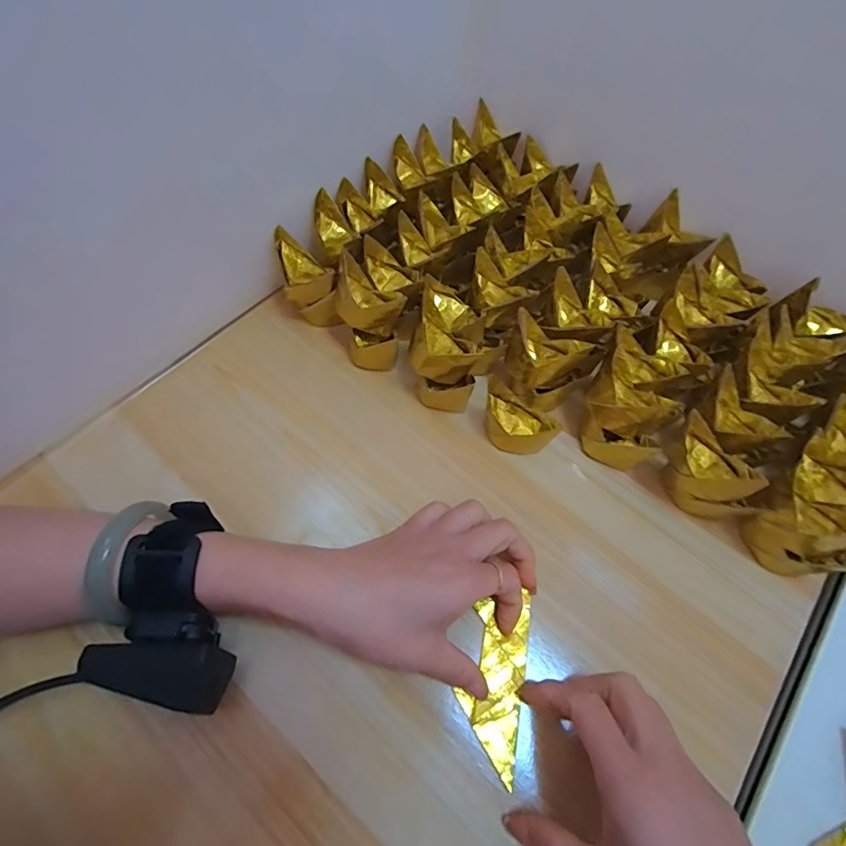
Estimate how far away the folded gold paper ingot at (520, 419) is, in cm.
33.4
